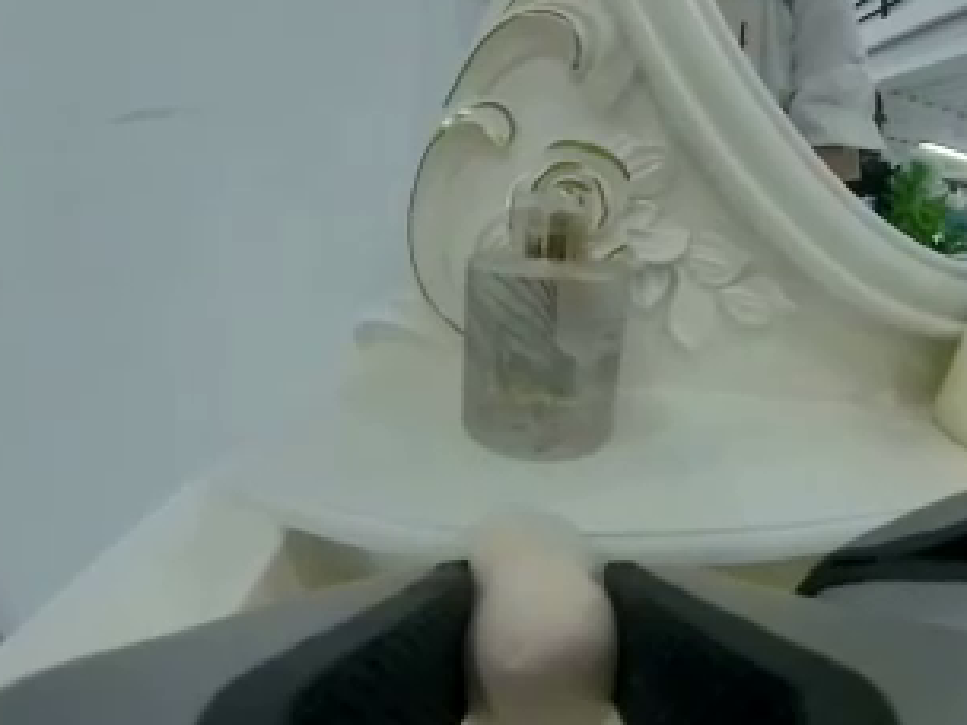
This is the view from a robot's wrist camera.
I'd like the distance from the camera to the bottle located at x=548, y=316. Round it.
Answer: 17 centimetres.
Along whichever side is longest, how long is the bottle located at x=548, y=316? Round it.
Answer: 11 centimetres.
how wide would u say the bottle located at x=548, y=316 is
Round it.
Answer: 6 centimetres.
